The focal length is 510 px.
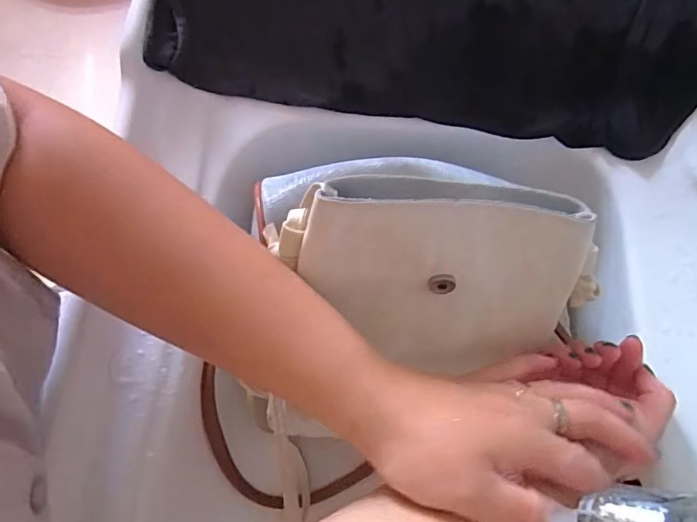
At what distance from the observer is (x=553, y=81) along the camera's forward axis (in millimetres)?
344

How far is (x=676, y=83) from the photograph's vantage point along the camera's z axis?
33.2 cm

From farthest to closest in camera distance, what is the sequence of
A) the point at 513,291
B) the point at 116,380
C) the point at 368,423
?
the point at 116,380
the point at 513,291
the point at 368,423

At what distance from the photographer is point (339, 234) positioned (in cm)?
24.4

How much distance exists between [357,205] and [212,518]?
22.8cm

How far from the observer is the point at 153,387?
314 millimetres

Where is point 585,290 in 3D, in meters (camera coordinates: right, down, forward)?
(0.136, 0.017, 0.284)

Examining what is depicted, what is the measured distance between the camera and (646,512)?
174 mm

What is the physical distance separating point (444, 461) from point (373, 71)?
0.868 ft

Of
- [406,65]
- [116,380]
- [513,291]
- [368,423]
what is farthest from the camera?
[406,65]

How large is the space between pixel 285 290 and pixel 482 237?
0.339 feet

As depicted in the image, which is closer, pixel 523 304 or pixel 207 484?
pixel 523 304

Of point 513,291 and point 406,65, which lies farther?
point 406,65

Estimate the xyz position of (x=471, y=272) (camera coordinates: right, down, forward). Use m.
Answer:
(0.067, 0.006, 0.270)

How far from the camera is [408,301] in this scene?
0.929 feet

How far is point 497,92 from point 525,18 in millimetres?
53

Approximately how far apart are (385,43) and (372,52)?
0.011 m

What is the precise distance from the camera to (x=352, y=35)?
1.153 feet

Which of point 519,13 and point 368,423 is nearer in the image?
point 368,423

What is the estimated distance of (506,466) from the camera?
0.703ft

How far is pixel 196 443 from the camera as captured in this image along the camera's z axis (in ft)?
1.085

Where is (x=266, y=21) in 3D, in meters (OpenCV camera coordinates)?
(-0.058, -0.171, 0.353)

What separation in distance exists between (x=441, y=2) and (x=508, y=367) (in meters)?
0.246
